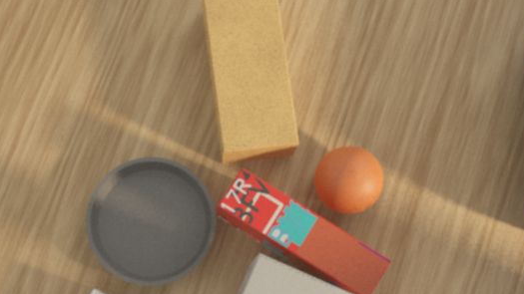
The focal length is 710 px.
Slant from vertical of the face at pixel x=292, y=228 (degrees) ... 90 deg
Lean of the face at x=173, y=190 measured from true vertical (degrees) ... 90 deg
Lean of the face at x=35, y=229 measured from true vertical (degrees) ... 90 deg
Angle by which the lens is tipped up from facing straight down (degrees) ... 14 deg
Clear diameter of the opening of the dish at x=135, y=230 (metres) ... 0.072 m
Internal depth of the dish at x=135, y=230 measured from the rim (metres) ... 0.009 m
